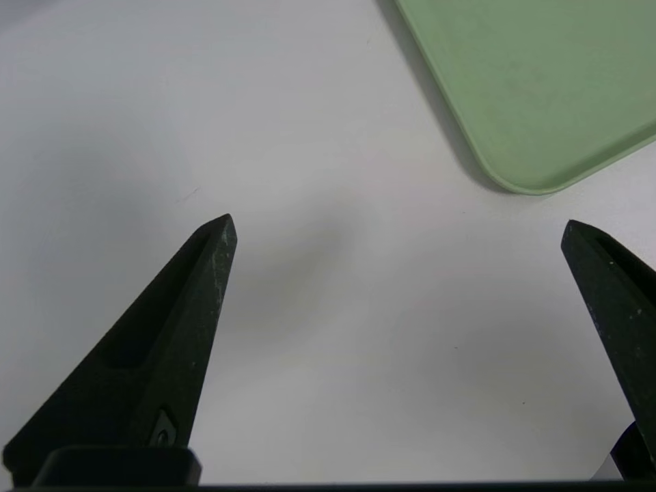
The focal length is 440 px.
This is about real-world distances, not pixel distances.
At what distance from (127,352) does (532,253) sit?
0.22m

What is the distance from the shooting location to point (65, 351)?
270 mm

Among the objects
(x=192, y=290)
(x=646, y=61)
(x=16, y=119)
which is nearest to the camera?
(x=192, y=290)

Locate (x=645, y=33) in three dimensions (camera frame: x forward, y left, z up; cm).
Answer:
(22.2, -17.1, 11.5)

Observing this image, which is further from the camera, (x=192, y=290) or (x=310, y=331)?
(x=310, y=331)

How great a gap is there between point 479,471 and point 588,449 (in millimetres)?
65

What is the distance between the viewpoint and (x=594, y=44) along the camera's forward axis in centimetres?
22.5

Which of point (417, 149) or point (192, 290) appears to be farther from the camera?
point (417, 149)

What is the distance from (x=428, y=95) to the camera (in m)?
0.24

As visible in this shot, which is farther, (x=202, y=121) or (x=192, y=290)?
(x=202, y=121)

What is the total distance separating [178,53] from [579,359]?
11.17 inches

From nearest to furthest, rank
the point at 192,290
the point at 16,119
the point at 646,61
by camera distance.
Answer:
the point at 192,290, the point at 646,61, the point at 16,119

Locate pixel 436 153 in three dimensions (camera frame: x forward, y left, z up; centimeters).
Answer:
(24.0, -6.0, 5.1)

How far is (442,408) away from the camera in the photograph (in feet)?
0.82

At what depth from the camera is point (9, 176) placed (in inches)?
10.47

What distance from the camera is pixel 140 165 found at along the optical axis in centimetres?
25.7

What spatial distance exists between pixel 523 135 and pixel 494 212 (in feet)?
0.14

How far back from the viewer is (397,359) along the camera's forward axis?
250 mm

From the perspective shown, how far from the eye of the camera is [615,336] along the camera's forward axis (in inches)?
3.65

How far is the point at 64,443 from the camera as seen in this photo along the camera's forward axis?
6.6 centimetres

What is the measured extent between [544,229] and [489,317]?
0.190 ft

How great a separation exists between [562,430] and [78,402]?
10.16 inches

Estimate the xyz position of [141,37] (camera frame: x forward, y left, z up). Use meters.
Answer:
(0.252, 0.103, 0.115)
